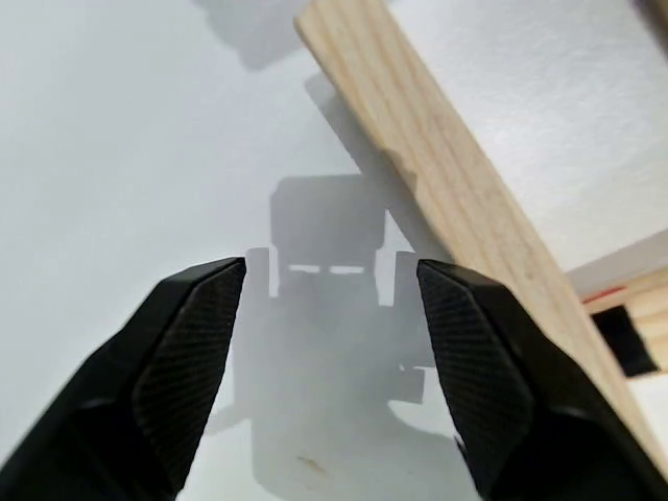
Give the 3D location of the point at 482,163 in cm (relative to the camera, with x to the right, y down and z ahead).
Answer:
(4.7, -3.0, 9.9)

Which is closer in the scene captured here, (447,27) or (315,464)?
(447,27)

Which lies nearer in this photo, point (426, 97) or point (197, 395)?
point (197, 395)

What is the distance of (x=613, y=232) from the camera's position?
0.10 metres

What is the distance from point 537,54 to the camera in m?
0.10

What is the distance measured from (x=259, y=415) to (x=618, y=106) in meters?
0.18

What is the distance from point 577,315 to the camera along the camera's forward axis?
0.10 m

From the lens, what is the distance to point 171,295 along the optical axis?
0.07m

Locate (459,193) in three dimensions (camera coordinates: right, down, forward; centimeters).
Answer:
(4.1, -2.1, 10.1)

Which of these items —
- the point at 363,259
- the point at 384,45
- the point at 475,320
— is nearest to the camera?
the point at 475,320

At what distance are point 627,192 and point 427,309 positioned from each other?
7.7 centimetres

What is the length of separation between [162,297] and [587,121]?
132 millimetres

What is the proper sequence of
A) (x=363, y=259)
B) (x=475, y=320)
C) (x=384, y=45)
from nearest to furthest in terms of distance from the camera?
1. (x=475, y=320)
2. (x=384, y=45)
3. (x=363, y=259)

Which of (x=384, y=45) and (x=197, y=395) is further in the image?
(x=384, y=45)

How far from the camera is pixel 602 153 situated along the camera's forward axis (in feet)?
0.33

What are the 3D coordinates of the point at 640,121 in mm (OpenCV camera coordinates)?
(95, -42, 95)

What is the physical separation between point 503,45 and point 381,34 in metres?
0.04

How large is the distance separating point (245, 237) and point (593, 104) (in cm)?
13.0

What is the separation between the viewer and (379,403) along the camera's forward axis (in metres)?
0.14

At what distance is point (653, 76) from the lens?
9.0 centimetres

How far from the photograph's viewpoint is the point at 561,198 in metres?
0.11

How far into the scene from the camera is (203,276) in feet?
0.25
